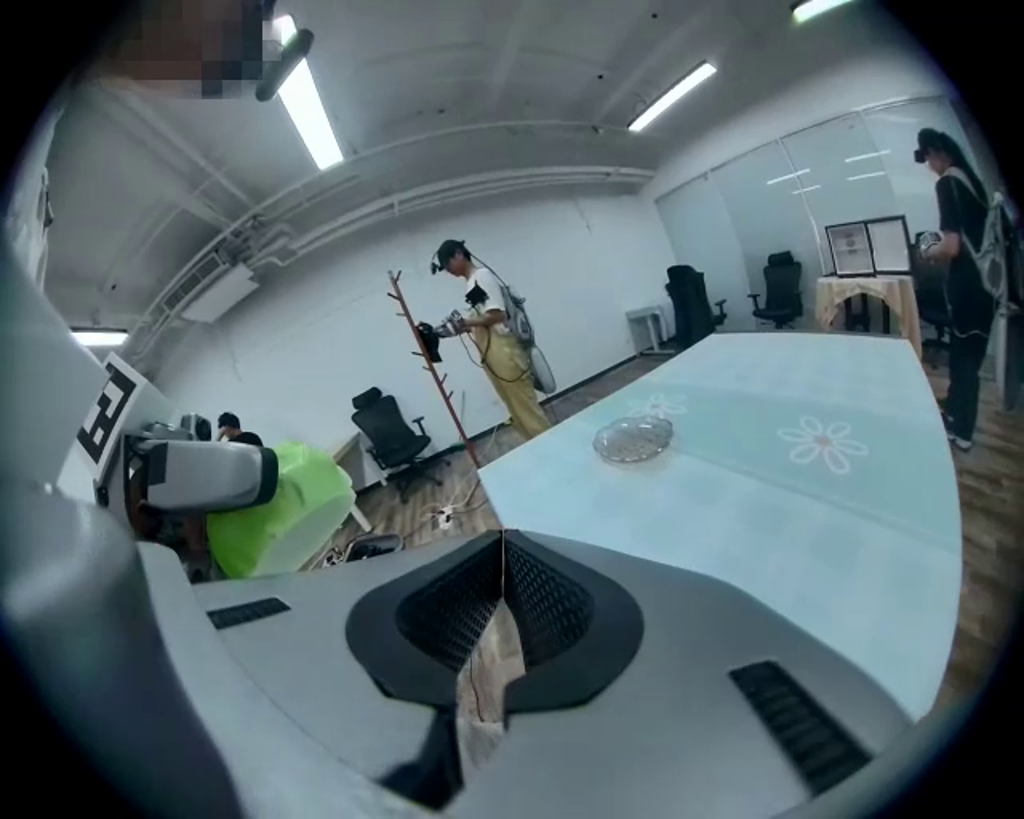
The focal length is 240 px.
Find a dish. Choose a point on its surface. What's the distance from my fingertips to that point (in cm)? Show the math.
Where the fingertips would meet: pixel (496, 521), depth ~ 10.7 cm
Dish: pixel (634, 437), depth ~ 46.6 cm
Forward = object depth - fingertip depth = 46.6 - 10.7 = 35.9 cm
Right of the fingertips ~ 26.2 cm
Down from the fingertips ~ 0.8 cm
Straight-line distance = sqrt(forward**2 + right**2 + down**2) = sqrt(35.9**2 + 26.2**2 + 0.8**2) = 44.5 cm
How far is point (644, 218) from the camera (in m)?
3.08
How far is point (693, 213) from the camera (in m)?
2.51
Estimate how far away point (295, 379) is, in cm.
241.8
